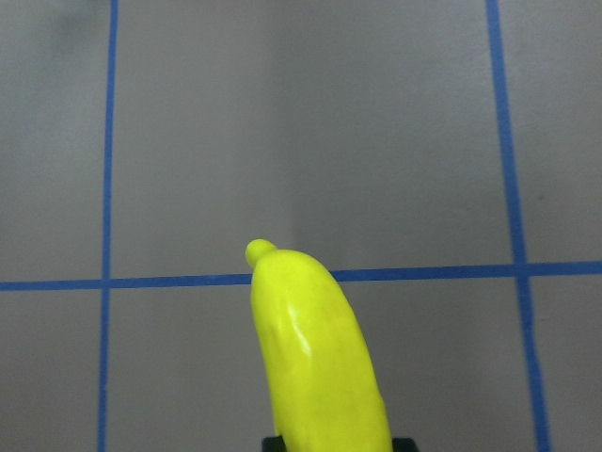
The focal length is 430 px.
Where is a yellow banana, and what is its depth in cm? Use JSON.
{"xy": [326, 400], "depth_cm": 13.7}
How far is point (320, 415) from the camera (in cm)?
13.6
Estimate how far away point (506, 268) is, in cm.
34.5
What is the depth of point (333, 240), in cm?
38.9
